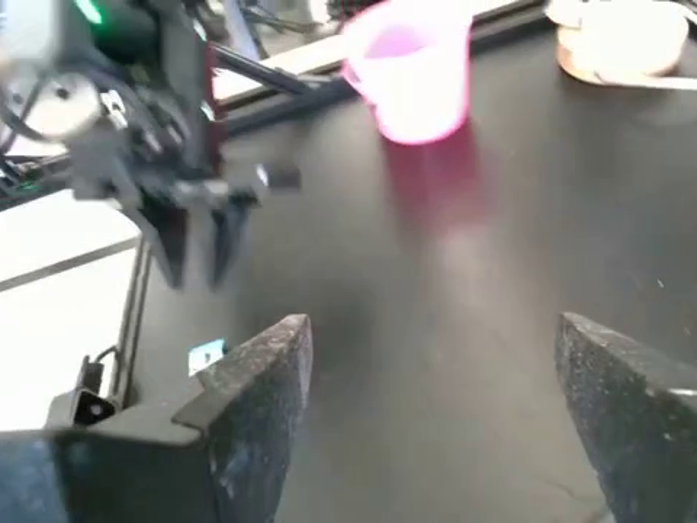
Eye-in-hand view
which farther the spot at column 569, row 212 or the spot at column 539, row 497: the spot at column 569, row 212
the spot at column 593, row 118 camera range: 49.7 centimeters
farther item, the spot at column 408, row 375 vs the spot at column 283, row 372: the spot at column 408, row 375
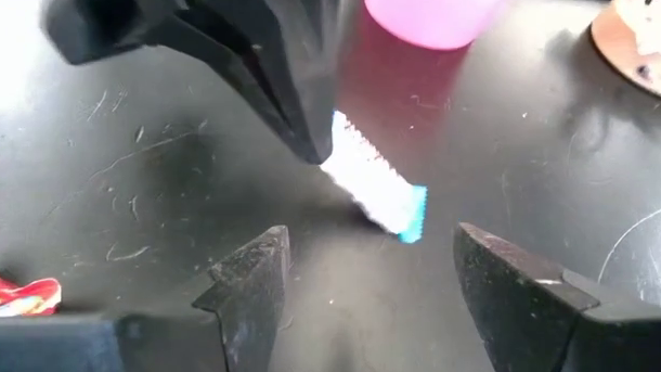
which farther the spot at column 253, row 161 or the spot at column 325, row 36: the spot at column 253, row 161
the spot at column 165, row 223 camera range: 17.9 centimeters
farther item, the spot at column 370, row 66 vs the spot at column 430, row 344: the spot at column 370, row 66
